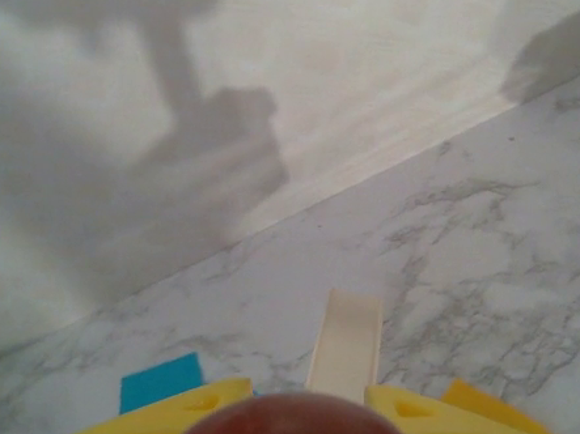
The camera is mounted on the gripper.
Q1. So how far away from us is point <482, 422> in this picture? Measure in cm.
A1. 7.4 centimeters

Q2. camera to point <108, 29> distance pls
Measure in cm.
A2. 29.3 centimeters

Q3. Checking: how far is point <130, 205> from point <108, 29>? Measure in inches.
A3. 5.8 inches

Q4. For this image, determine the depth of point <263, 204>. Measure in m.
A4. 0.422 meters

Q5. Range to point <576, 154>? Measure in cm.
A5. 33.1 centimeters

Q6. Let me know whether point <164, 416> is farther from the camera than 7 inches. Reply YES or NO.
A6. NO

